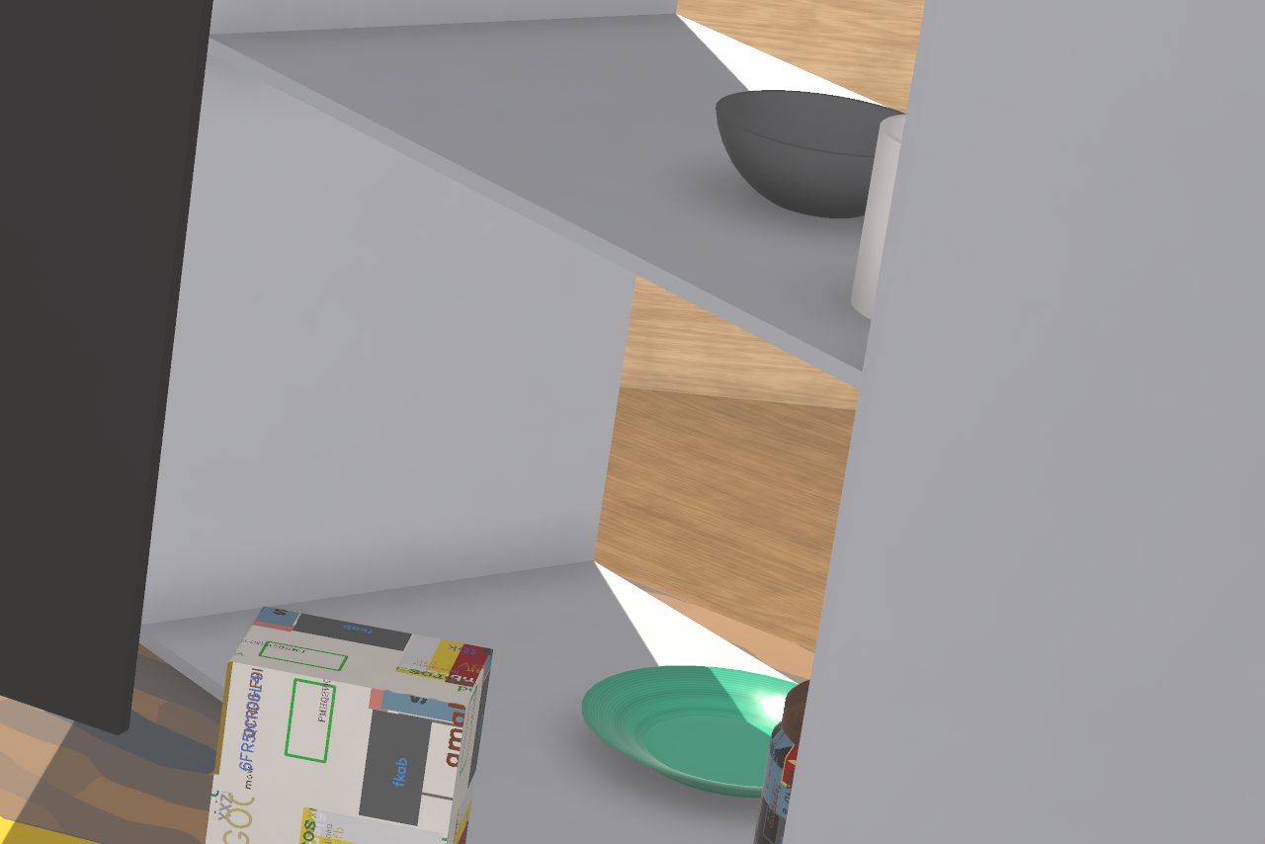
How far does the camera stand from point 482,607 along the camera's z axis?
2.33 meters

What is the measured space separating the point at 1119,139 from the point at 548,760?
1.649 ft

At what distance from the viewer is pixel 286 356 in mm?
2236

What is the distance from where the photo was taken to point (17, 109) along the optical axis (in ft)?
5.88

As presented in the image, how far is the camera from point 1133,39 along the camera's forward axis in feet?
5.89

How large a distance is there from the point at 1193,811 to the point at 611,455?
9.914ft

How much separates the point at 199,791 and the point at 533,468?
362mm

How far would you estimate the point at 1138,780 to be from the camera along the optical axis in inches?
77.37

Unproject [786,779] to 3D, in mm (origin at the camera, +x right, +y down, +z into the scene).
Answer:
(68, 159, 1941)

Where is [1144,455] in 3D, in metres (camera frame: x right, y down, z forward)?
(0.222, 0.014, 1.891)

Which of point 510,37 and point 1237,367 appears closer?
point 1237,367

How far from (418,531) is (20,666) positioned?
49.7 cm

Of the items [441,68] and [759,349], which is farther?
[759,349]

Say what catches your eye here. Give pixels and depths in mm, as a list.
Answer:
- plate [691, 722]: 2210 mm

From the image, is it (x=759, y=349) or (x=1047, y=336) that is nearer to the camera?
(x=1047, y=336)

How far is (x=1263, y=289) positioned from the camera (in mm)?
1902

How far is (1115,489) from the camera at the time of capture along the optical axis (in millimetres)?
1887

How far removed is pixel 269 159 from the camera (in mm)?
2186
